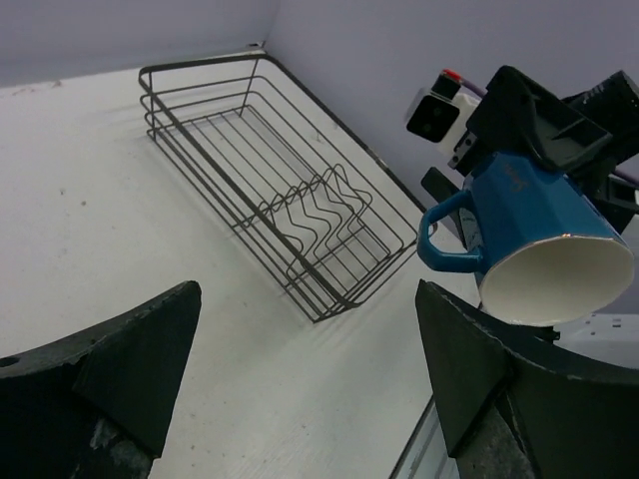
### How far does the camera sit from the dish rack? Tell me briefly.
The camera is 66.9 cm from the dish rack.

### width of the mug? Tell me briefly.
Around 11.6 cm, I'd say.

### What's the z-distance of the mug from the camera? Tell me briefly.
Maybe 21.7 cm.

